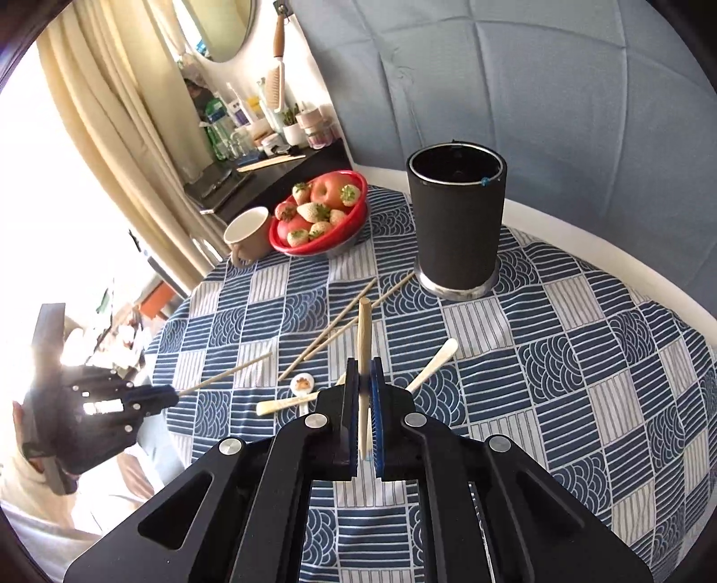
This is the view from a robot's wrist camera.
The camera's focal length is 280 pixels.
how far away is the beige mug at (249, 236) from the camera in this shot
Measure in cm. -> 44.0cm.
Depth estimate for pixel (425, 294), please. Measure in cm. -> 35.4cm.
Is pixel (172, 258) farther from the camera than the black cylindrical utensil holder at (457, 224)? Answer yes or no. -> Yes.
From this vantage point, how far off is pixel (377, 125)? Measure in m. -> 0.494m.
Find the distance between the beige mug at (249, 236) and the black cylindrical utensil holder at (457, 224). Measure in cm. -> 34.3cm.
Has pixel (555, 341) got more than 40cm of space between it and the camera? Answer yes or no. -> No.
